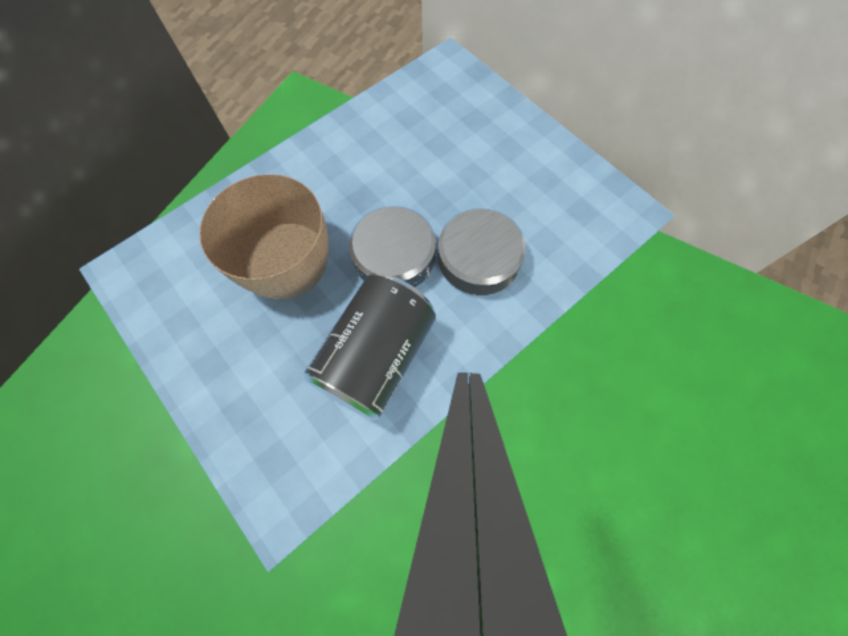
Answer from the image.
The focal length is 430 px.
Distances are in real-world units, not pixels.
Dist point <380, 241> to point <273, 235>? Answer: 12.5 cm.
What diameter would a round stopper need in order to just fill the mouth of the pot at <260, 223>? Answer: 10.8 cm.
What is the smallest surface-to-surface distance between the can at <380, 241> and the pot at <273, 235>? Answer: 2.0 cm.
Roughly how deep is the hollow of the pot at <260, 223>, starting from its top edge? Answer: 6.6 cm.
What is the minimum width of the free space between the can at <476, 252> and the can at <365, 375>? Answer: 4.3 cm.
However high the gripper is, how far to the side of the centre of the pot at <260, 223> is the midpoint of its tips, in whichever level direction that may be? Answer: 24.4 cm.
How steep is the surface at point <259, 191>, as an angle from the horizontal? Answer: 85 degrees.
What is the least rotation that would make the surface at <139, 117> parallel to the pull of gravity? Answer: 0 degrees.
